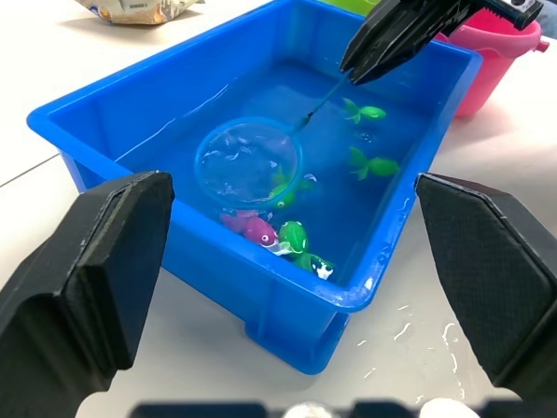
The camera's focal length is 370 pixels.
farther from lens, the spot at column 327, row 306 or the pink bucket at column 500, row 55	the pink bucket at column 500, row 55
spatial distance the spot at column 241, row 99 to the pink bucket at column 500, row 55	210 millimeters
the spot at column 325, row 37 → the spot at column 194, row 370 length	306 millimeters
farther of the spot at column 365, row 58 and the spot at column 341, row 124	the spot at column 341, row 124
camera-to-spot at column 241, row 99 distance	321 millimeters
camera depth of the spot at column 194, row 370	174 millimeters
